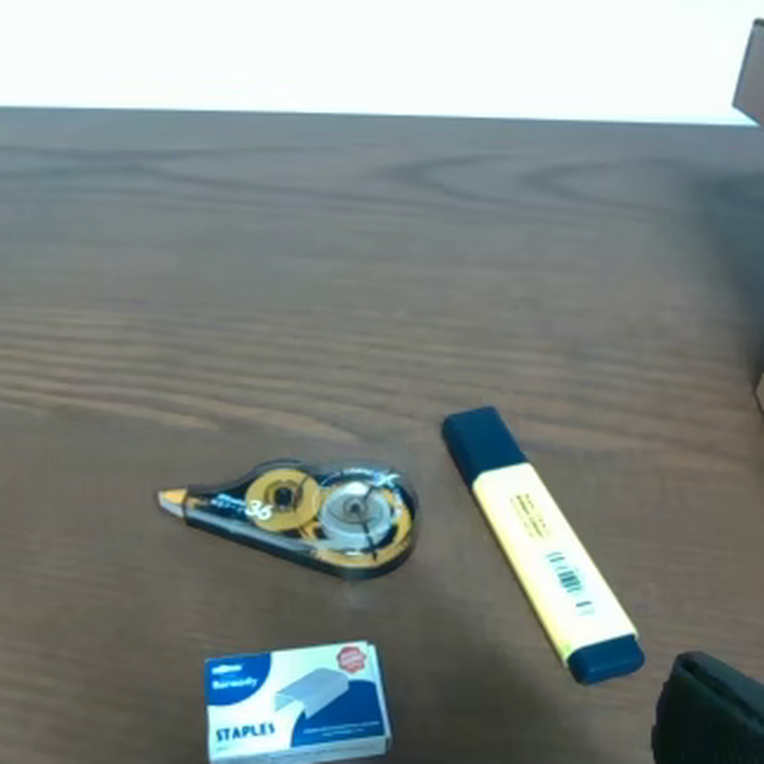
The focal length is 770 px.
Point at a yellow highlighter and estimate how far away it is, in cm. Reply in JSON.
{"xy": [572, 600], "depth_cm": 24.6}
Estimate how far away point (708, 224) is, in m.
0.445
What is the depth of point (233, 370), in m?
0.359
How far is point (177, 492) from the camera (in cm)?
29.4
